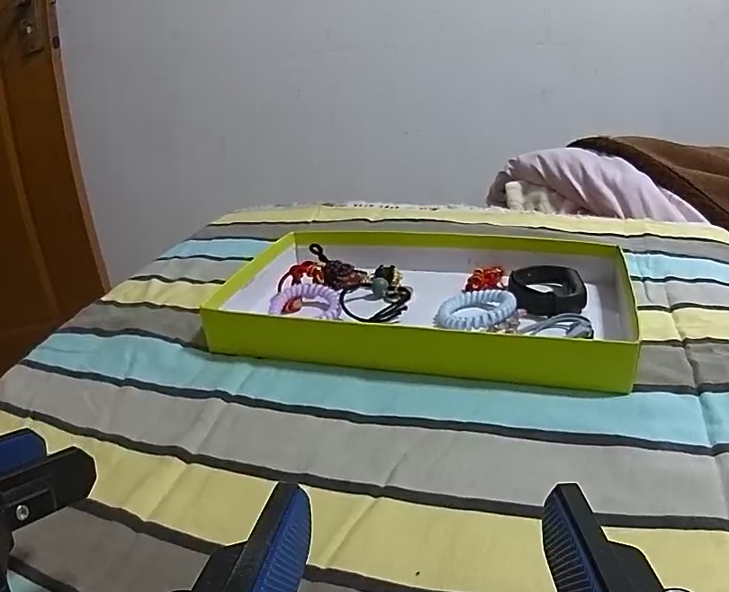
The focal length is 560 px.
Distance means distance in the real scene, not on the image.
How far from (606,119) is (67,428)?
1637 millimetres

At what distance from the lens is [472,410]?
11.40 inches

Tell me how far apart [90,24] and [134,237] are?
2.002ft

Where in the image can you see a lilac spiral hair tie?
[307, 296]

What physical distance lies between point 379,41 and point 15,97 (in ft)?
2.926

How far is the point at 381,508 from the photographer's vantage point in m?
0.235

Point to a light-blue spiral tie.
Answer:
(475,311)

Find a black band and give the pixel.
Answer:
[548,288]

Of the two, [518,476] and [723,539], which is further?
[518,476]

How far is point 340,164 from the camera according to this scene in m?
1.471

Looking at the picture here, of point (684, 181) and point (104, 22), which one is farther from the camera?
point (104, 22)

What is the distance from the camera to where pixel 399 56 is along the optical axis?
1.368 meters

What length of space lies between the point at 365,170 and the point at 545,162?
737mm

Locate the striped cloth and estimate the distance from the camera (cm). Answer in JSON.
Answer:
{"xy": [472, 474], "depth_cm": 24.8}

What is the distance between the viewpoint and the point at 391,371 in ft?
1.089

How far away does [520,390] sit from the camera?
301 millimetres

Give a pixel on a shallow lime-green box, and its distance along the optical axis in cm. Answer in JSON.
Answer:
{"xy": [418, 357], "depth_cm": 32.0}

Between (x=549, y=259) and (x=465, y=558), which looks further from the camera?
(x=549, y=259)

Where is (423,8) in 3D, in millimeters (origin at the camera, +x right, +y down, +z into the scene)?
(136, -764, 1320)

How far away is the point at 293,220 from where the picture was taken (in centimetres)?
62.1

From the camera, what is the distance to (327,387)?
1.063 feet

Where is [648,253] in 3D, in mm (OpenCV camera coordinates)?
(254, -44, 453)
